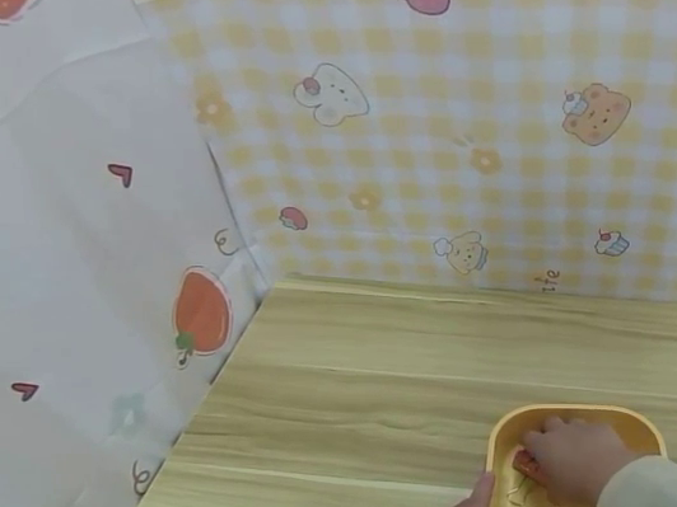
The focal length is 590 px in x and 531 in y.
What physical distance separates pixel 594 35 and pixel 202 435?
57.3 centimetres

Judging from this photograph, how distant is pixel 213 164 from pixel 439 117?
0.253 meters

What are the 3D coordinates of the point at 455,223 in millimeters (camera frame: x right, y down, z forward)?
(133, -41, 697)

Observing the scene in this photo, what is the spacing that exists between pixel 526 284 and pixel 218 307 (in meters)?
0.361

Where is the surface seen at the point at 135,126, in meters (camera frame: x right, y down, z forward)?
(-0.170, -0.123, 0.622)

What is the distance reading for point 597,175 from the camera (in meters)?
0.585

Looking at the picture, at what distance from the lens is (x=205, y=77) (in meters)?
0.660

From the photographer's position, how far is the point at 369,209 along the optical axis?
2.369ft

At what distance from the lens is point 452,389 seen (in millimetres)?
639

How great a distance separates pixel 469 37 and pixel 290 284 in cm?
43.1

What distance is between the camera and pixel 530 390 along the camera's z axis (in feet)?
2.019

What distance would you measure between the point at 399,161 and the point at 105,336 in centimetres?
32.7

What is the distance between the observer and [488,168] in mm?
626

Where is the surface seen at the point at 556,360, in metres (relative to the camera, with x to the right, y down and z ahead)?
(0.241, 0.134, 0.638)

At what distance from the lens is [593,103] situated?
1.749ft

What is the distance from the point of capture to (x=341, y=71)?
0.607m

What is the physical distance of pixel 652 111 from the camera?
51.4 cm
